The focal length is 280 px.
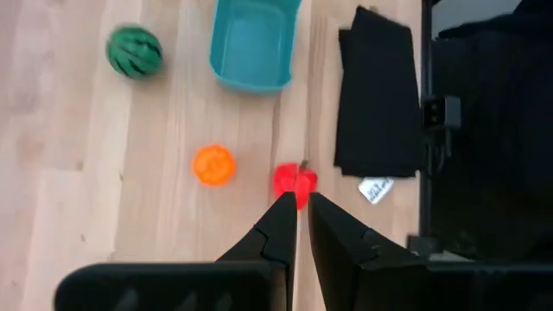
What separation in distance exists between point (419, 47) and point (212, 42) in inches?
12.93

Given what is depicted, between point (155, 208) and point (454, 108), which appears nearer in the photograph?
point (155, 208)

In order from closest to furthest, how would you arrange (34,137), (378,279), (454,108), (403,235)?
(378,279)
(34,137)
(454,108)
(403,235)

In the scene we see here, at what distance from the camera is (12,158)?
0.329 metres

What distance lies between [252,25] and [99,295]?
41.6 centimetres

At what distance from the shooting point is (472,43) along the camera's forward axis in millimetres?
637

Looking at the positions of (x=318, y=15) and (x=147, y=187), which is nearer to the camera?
(x=147, y=187)

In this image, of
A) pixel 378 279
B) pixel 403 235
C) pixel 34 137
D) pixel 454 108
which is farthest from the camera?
pixel 403 235

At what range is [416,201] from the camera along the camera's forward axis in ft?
1.379

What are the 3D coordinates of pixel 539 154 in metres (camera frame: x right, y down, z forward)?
(0.411, -0.006, 0.436)

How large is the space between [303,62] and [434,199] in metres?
0.288

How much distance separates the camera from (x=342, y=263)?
6.8 cm

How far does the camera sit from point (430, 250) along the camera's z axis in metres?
0.410

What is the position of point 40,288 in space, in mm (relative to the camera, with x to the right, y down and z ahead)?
(-278, 152, 323)

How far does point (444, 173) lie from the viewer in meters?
0.479

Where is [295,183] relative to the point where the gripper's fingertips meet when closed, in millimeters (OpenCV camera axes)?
(10, 12, 230)

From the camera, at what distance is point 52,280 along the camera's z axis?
0.325 meters

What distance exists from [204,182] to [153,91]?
0.142m

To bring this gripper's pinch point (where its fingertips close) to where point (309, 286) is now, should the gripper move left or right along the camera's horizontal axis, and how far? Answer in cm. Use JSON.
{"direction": "right", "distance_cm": 3.2}

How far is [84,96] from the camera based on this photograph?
13.80 inches

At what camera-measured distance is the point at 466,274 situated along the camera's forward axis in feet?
0.116

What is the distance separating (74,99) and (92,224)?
0.515 ft

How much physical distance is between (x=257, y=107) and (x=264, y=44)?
9.3 centimetres

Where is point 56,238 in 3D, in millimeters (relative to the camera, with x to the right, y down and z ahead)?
(-265, 97, 330)

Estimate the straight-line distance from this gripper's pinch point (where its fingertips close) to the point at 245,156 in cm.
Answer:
27.8

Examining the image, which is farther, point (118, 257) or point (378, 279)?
point (118, 257)

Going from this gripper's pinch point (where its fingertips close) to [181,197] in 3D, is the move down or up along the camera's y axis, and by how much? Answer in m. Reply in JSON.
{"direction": "down", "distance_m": 0.032}
